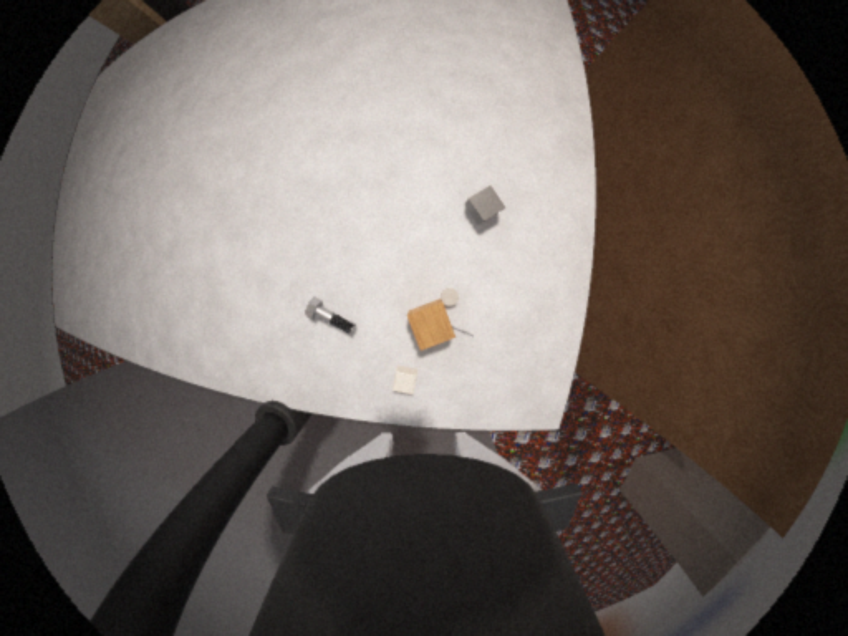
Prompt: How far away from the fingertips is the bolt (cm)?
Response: 33

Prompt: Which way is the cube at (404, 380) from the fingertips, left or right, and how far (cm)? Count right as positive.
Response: -3

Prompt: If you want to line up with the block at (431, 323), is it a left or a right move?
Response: right

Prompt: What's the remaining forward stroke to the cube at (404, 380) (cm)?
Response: 28

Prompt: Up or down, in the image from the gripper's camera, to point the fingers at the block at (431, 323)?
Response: up

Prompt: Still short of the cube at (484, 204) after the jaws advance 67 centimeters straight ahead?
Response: No

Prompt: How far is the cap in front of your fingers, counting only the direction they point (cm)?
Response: 30

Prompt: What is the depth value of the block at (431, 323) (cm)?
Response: 38

